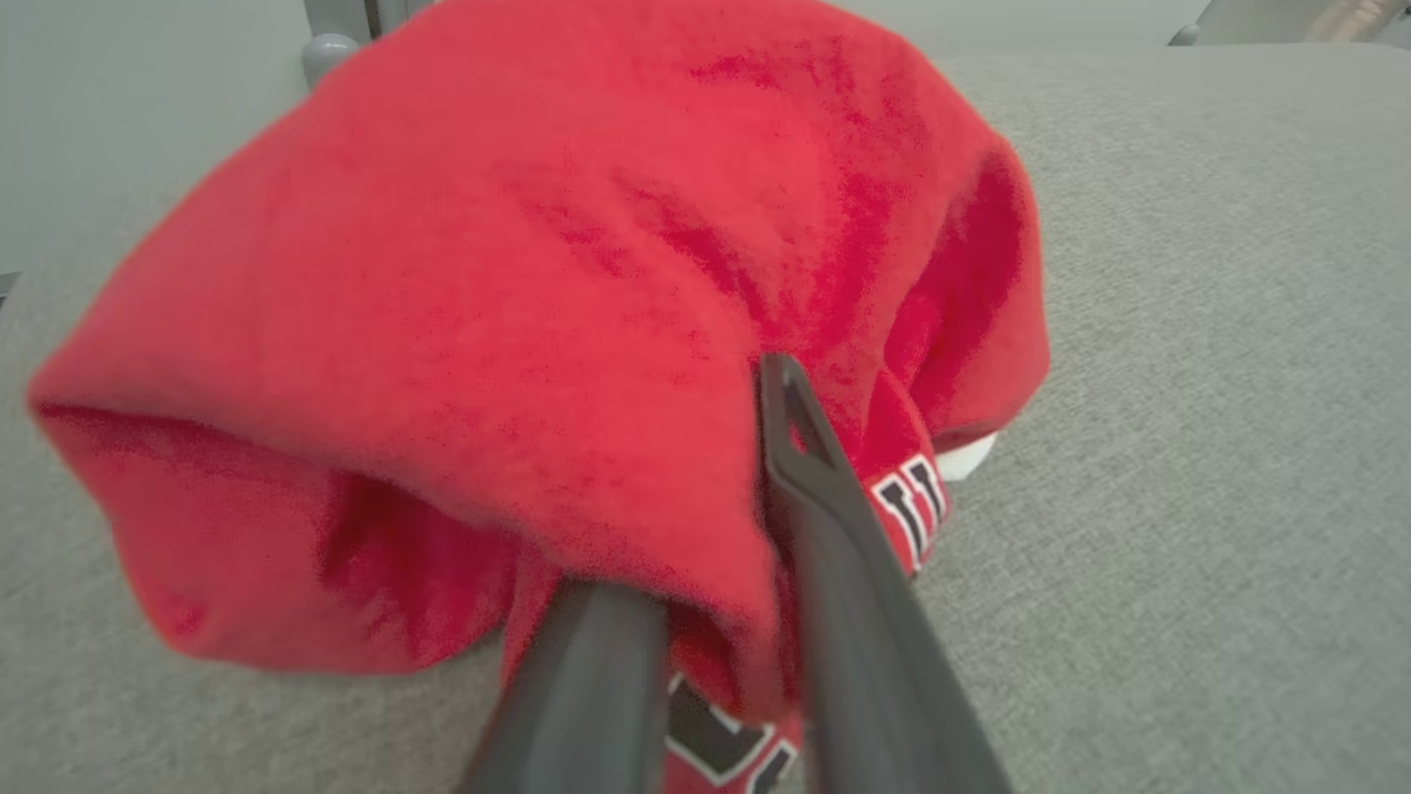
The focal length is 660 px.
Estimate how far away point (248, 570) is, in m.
0.092
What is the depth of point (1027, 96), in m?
0.282
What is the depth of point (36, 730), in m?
0.109
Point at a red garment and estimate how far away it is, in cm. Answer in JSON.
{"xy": [392, 397], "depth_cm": 7.3}
